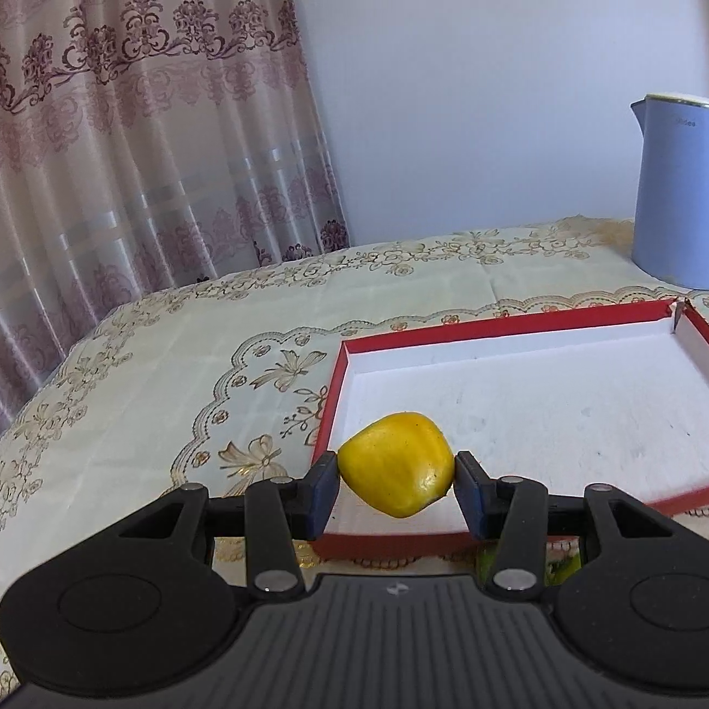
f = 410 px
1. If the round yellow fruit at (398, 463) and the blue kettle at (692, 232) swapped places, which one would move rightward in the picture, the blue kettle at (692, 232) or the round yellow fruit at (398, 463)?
the round yellow fruit
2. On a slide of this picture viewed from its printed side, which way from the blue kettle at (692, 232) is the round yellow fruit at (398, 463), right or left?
left
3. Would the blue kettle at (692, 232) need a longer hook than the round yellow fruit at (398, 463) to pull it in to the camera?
yes
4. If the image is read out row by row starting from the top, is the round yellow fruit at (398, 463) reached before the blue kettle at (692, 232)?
no
